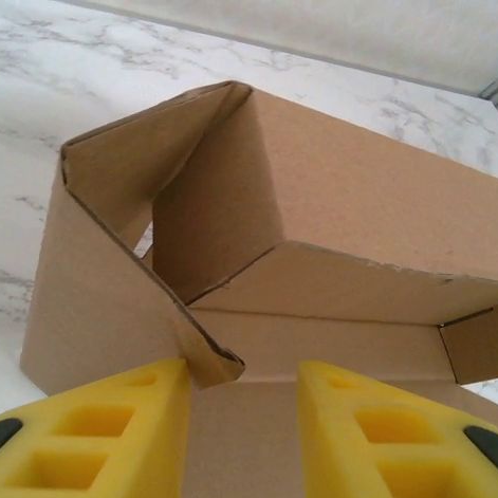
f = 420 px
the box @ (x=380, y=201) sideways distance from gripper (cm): right 3
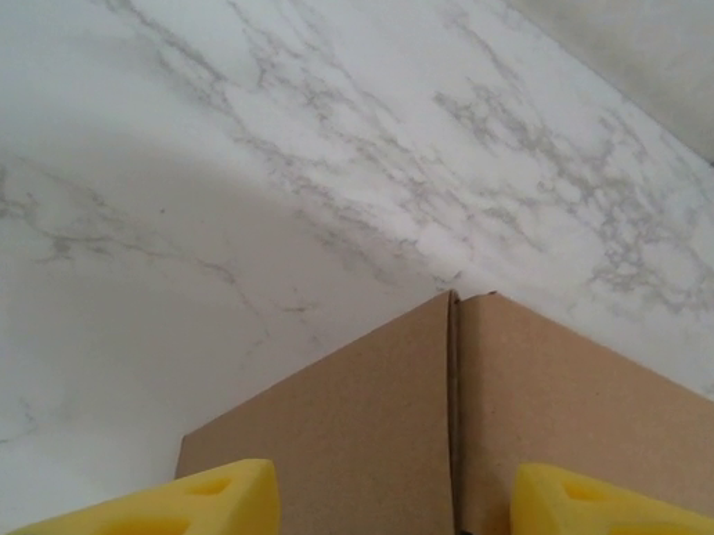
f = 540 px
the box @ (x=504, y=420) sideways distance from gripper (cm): right 2
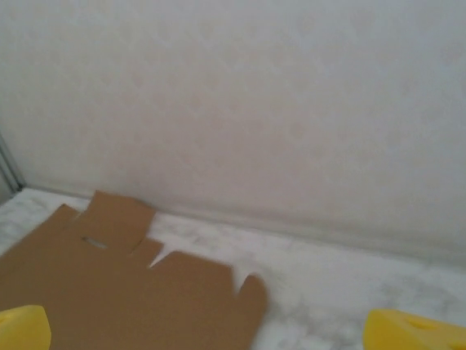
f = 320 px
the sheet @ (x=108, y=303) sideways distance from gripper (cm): left 15
